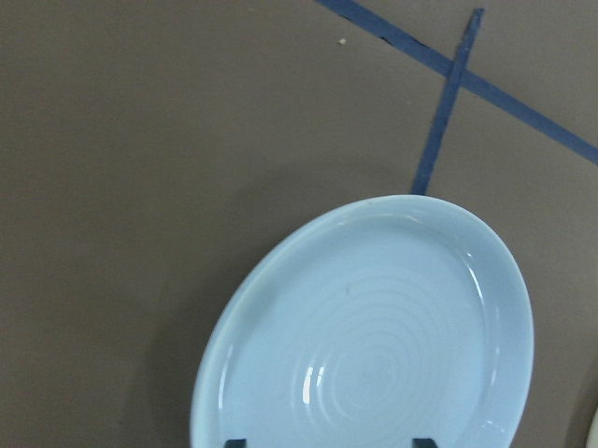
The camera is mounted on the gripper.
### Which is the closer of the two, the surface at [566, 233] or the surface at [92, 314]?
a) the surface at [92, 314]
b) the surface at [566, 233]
a

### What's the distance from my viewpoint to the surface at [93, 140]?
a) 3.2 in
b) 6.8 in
b

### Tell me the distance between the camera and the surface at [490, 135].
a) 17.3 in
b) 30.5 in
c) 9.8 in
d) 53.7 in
c

